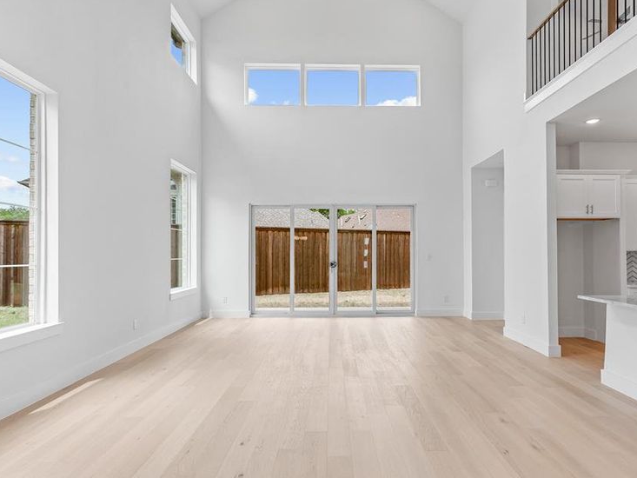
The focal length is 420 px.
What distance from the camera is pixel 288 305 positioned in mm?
7733

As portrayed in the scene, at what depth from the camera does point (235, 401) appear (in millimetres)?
3319

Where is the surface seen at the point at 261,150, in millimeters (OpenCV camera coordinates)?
(-1029, -1603, 7693)

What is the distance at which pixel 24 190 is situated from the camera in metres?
3.58

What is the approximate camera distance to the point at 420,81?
7650mm

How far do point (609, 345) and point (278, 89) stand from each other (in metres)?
6.57

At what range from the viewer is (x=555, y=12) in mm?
4659

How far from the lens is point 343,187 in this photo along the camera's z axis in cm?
763

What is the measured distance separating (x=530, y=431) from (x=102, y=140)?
4.61 meters

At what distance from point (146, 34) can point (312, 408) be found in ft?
16.2

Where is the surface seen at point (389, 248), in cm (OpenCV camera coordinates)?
(134, 17, 769)

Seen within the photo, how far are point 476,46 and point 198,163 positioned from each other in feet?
17.1

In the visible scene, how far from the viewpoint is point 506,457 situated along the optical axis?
231 centimetres

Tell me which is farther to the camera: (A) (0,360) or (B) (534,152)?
(B) (534,152)

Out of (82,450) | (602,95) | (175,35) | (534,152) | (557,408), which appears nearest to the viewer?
(82,450)

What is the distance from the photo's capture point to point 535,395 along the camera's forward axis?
131 inches

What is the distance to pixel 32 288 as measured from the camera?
3602mm

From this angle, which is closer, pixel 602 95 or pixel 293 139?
pixel 602 95

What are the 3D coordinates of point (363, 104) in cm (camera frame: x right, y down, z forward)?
(85, -247, 768)

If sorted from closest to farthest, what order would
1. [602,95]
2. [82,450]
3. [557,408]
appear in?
[82,450] → [557,408] → [602,95]

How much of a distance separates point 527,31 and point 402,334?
4398 millimetres

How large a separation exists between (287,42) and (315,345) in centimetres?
554
